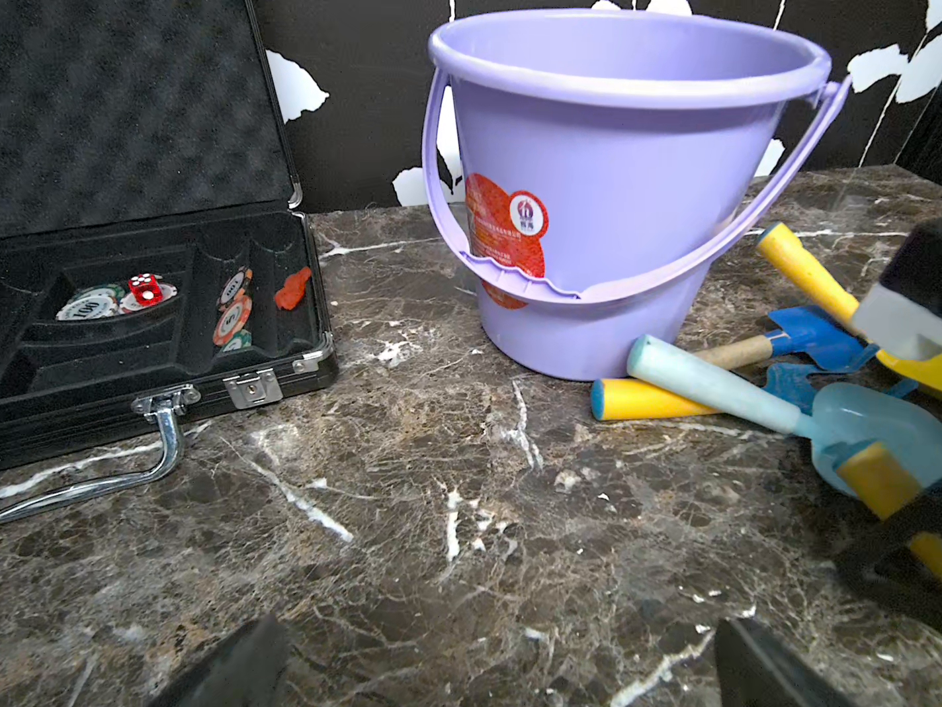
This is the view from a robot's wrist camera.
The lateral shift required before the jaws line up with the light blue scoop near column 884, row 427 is 23.6 cm to the right.
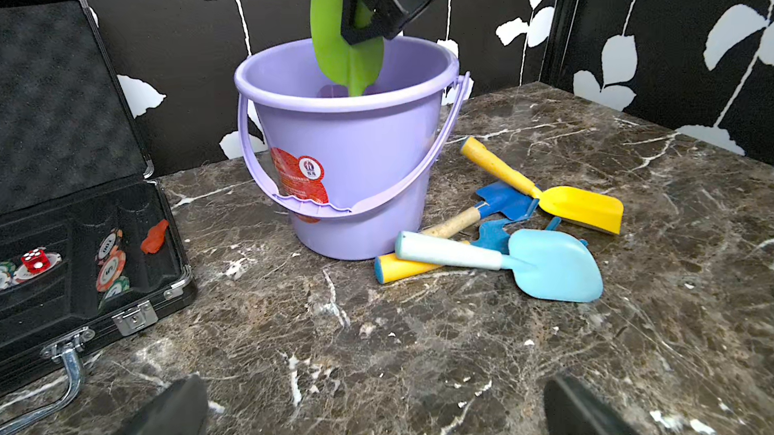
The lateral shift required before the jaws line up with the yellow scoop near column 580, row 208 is 24.3 cm to the right.
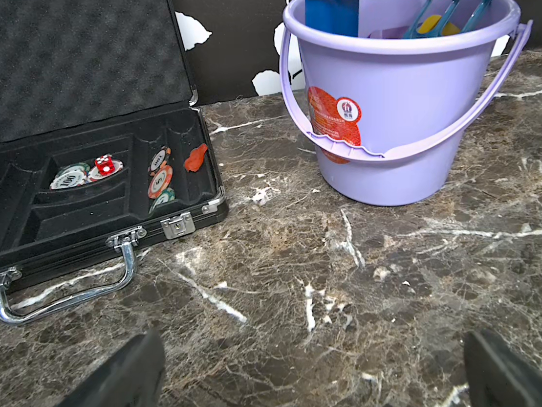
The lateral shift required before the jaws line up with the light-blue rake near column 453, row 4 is 14.6 cm to the right.
